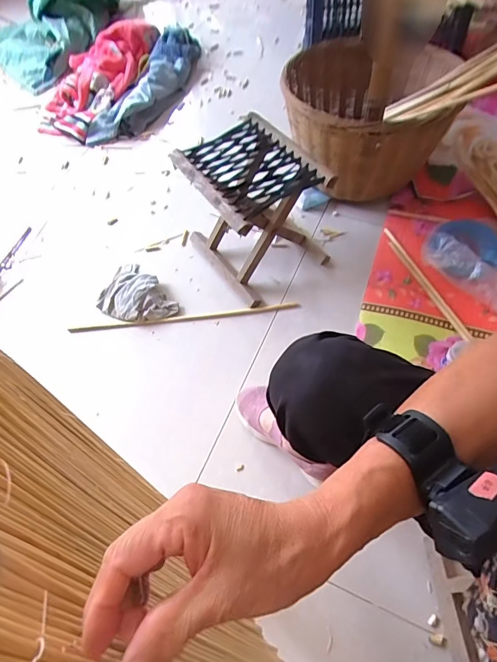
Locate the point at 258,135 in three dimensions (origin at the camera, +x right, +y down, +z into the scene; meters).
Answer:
(0.020, -0.401, 0.843)

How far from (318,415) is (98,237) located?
92.6 cm

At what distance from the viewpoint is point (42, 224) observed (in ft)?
3.574

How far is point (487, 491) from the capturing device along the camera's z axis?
0.240 meters

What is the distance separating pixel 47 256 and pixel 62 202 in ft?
0.566

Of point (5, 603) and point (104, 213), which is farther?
point (104, 213)

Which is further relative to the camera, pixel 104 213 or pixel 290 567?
pixel 104 213

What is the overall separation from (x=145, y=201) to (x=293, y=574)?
1081 mm

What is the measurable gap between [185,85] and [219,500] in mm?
1392

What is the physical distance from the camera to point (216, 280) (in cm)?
98.6

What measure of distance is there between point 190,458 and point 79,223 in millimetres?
705

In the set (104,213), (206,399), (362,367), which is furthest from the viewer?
(104,213)

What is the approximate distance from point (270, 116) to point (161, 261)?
1.011 m

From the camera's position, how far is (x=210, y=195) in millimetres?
765

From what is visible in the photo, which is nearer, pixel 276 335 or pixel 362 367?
pixel 362 367

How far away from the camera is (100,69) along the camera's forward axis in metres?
1.274

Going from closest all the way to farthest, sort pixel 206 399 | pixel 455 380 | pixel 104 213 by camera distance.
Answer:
pixel 455 380 < pixel 206 399 < pixel 104 213

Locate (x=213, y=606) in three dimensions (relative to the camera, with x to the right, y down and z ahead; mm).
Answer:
(-17, 135, 202)

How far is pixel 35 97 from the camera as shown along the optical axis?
1.365 m

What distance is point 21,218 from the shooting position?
3.657 feet

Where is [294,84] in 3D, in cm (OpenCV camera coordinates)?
(11.0, -59.1, 98.6)

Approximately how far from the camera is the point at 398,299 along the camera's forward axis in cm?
91.2

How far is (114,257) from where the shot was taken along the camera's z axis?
1.037 m
